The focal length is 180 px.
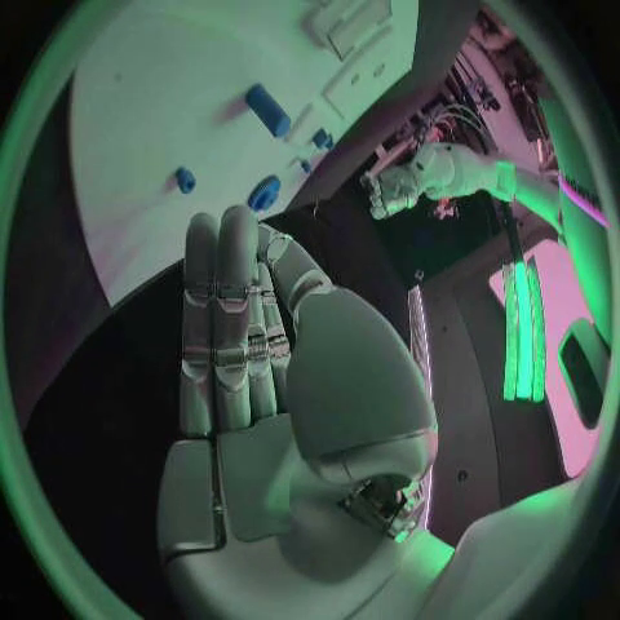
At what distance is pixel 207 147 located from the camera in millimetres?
105

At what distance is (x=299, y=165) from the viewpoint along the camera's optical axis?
0.865ft

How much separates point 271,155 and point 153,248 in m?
0.164

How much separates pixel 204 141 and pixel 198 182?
0.038m

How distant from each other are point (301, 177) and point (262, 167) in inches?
5.66

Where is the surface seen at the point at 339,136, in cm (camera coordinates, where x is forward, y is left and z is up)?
(27.1, -6.2, 26.5)

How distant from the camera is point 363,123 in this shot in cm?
28.6

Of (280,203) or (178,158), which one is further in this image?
(280,203)

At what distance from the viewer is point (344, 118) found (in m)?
0.218

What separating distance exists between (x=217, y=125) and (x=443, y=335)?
2.739 meters

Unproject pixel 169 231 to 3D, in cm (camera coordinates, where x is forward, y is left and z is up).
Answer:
(14.2, 14.0, 6.4)

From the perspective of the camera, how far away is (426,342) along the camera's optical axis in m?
2.112

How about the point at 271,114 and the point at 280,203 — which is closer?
the point at 271,114

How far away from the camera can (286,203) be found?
365mm

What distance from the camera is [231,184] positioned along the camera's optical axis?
17.3 centimetres

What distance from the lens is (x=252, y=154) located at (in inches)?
6.19

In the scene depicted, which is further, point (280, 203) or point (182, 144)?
point (280, 203)

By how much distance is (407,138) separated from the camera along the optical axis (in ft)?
3.770

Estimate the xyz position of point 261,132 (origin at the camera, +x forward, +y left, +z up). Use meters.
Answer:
(0.138, 0.045, 0.142)

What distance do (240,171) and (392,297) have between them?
220.8cm

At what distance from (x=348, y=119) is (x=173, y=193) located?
0.287m
